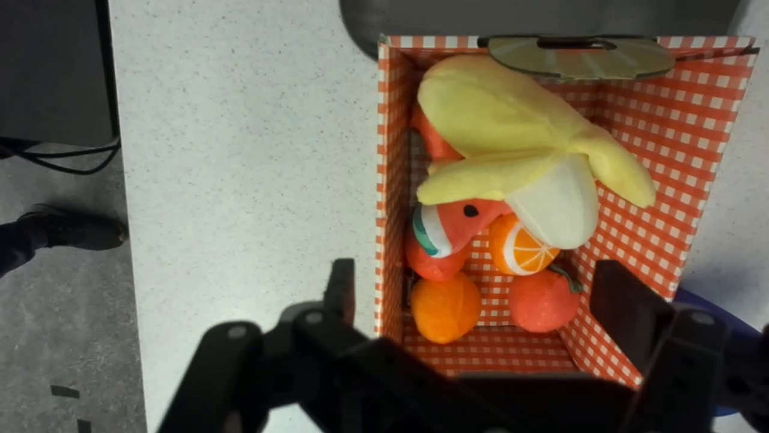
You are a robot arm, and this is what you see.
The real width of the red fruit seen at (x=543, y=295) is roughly 5.1 cm.
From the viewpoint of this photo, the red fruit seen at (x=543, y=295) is 32.1 cm away.
